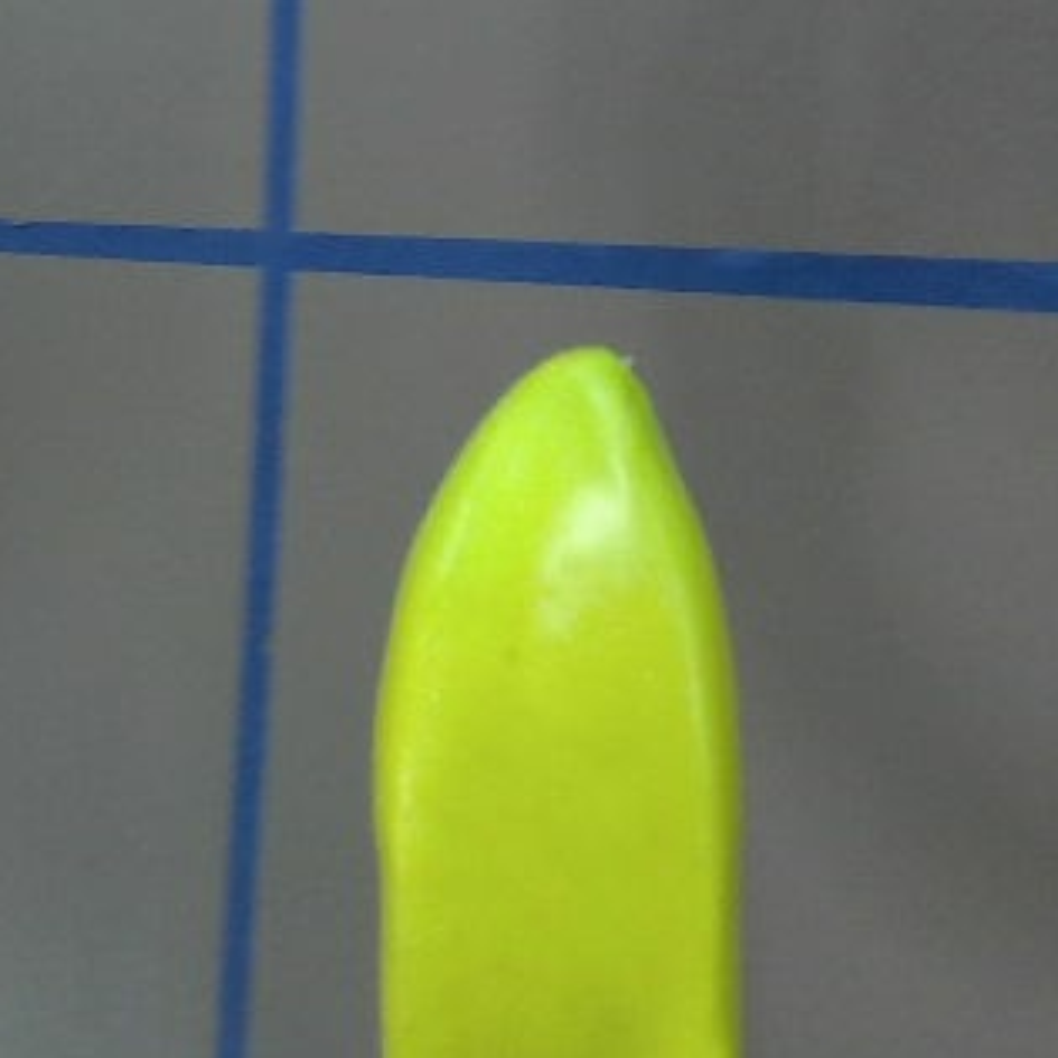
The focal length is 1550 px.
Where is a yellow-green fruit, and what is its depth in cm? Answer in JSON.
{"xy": [559, 770], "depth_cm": 13.9}
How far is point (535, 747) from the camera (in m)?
0.140
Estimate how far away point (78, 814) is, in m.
0.441
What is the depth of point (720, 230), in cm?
34.2
